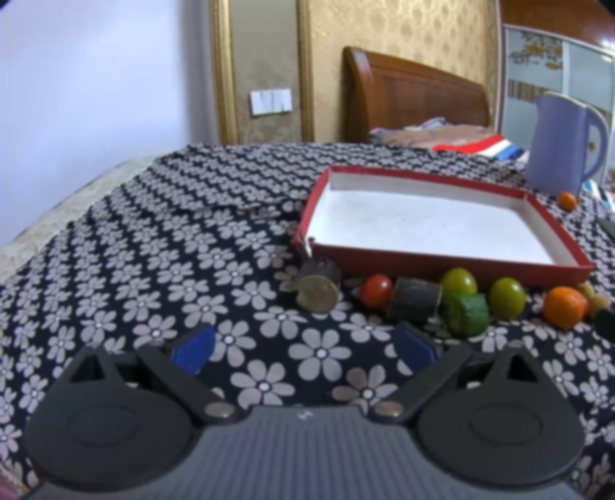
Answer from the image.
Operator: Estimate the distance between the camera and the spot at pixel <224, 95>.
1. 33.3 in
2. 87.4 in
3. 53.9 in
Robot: 1
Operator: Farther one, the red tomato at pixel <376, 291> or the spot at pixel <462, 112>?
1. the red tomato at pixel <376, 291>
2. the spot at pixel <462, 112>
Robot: 2
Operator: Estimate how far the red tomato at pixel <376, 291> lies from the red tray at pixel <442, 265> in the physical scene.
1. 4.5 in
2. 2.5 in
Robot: 2
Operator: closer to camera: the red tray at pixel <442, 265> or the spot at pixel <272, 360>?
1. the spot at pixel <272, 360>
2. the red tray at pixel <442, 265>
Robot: 1
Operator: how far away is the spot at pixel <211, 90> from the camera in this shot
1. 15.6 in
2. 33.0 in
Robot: 2
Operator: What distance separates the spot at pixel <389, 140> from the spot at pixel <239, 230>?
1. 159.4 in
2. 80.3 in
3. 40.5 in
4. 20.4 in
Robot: 3
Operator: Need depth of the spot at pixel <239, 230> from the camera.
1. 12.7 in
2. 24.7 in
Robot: 1
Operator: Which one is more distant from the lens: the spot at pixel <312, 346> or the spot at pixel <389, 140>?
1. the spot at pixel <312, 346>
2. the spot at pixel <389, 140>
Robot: 2
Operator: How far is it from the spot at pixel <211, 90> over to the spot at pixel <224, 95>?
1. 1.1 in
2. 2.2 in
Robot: 2
